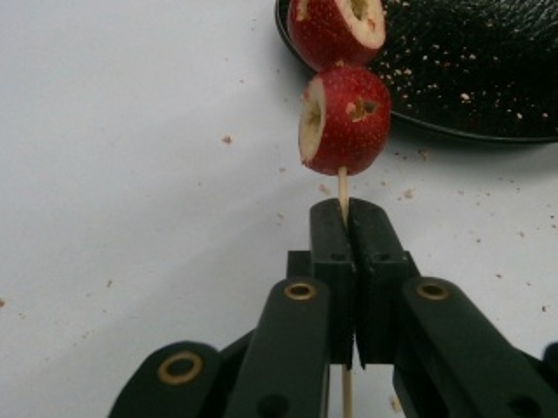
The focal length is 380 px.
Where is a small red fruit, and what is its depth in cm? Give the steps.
Position in the image: (344, 117)
Endpoints: (344, 67), (344, 166)
Size in pixels = 166 − 67 = 99 px
Actual size ≈ 2.3 cm
Depth = focal length × actual size ÷ size in pixels = 380 × 2.3 ÷ 99 = 8.8 cm
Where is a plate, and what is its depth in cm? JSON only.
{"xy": [501, 72], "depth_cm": 22.6}
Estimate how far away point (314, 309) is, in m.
0.066
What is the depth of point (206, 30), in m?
0.240
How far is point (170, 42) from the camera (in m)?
0.229
